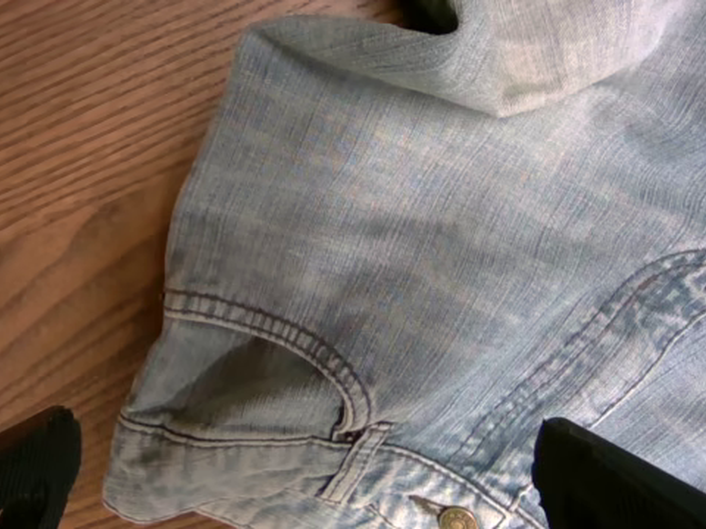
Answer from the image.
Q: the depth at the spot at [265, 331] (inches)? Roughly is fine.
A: The spot at [265, 331] sits about 8in away.
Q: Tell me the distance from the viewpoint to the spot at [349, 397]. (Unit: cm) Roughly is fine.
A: I'd say 20cm.
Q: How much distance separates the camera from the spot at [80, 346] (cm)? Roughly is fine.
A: 20cm, roughly.
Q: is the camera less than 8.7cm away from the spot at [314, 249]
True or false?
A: False
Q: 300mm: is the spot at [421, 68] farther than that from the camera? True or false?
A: False
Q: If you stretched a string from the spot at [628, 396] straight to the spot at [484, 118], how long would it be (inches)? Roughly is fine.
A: approx 6in
